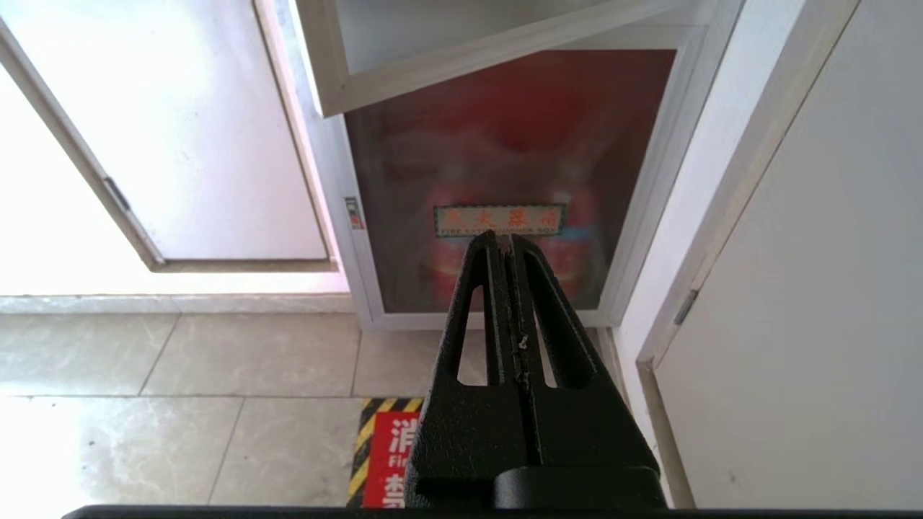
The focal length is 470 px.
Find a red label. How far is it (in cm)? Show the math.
Location: (499, 219)
Endpoints: (434, 222), (564, 219)
Span in the image = √((564 − 434)² + (222 − 219)²) = 130 px
True span ≈ 28.3 cm
Depth = focal length × true span / span in the image = 470 × 28.3 / 130 = 102.3 cm
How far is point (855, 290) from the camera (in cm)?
54.3
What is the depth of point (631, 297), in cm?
121.0
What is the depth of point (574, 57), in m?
0.767
